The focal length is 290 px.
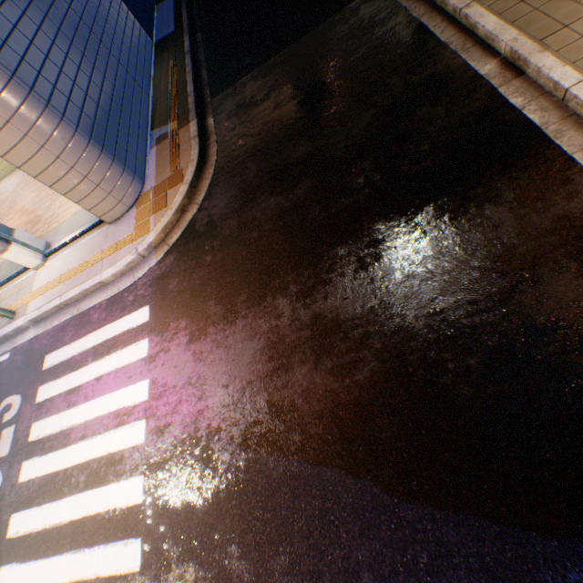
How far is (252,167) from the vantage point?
6207mm

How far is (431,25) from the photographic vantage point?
5531 mm

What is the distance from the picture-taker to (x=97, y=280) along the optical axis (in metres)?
6.68

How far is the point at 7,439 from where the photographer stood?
617 cm

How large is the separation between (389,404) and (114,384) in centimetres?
491

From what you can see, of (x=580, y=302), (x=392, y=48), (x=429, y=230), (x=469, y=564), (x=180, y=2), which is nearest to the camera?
(x=469, y=564)

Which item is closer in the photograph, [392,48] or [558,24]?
[558,24]

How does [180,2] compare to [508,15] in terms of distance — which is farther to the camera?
[180,2]

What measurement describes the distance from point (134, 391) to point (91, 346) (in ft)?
6.14

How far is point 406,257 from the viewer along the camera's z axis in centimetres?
398

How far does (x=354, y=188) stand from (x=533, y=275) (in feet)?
9.01

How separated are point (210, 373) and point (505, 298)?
411 cm

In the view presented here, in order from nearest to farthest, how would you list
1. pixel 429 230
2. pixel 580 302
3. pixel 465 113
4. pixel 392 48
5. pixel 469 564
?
pixel 469 564 → pixel 580 302 → pixel 429 230 → pixel 465 113 → pixel 392 48

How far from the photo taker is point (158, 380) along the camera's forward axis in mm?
5016

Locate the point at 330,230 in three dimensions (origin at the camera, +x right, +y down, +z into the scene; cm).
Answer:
(62, -98, 470)

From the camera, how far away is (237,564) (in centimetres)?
341

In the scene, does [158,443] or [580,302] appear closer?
[580,302]

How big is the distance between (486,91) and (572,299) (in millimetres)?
3448

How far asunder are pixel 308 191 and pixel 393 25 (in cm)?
422

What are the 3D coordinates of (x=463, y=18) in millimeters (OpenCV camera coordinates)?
(2984, -4742, 5066)

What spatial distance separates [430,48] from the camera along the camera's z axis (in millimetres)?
5324

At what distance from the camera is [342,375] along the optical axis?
3.74 metres

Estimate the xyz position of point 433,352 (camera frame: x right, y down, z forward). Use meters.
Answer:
(1.65, 0.72, 3.40)
